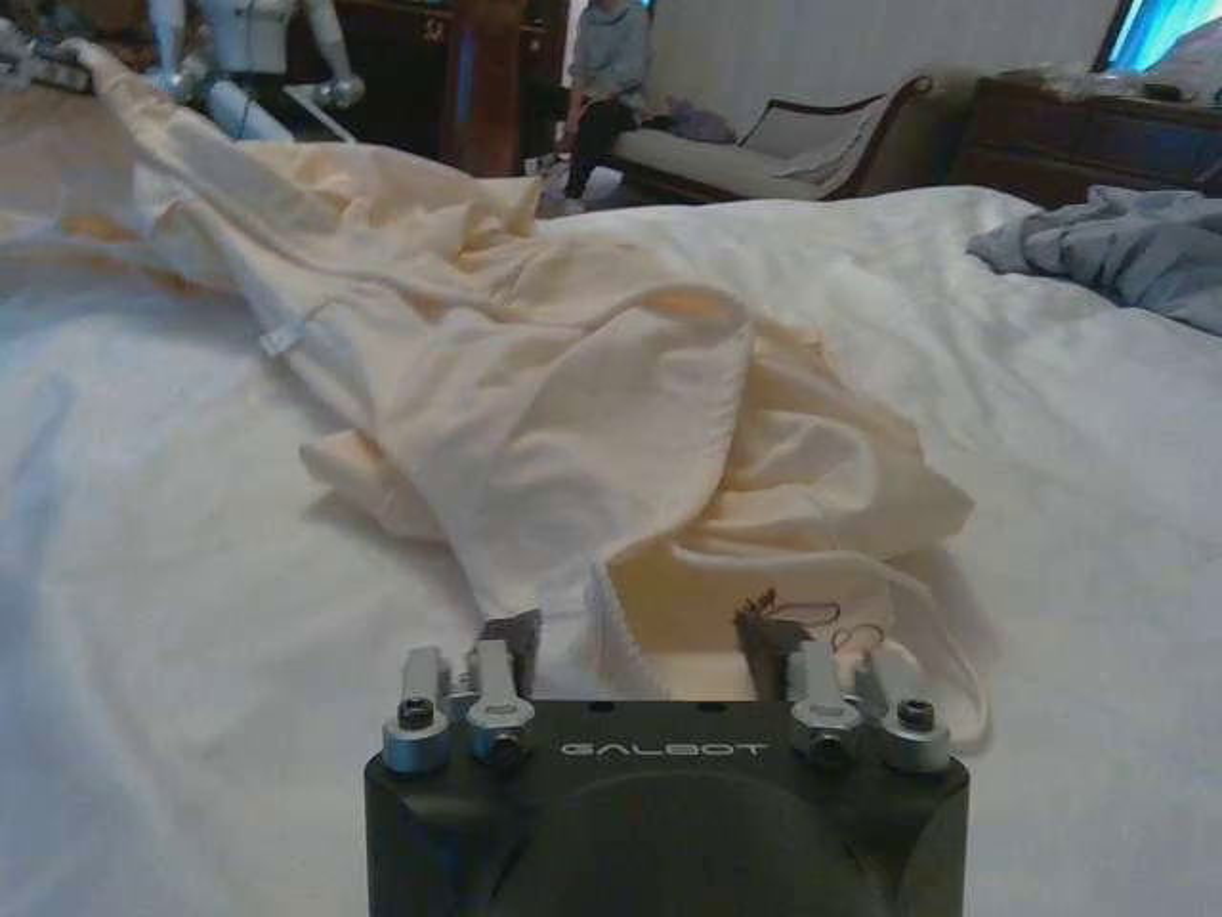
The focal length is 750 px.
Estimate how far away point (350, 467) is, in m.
0.314
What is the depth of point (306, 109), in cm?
228.9
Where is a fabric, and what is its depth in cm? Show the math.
Pixel: (613, 39)
Endpoints: (574, 53), (648, 57)
Apparent size = √((648 − 574)² + (57 − 53)²) = 74 px
True size ≈ 37.5 cm
Depth = focal length × true size ÷ apparent size = 750 × 37.5 ÷ 74 = 380.1 cm
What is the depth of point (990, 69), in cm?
312.2
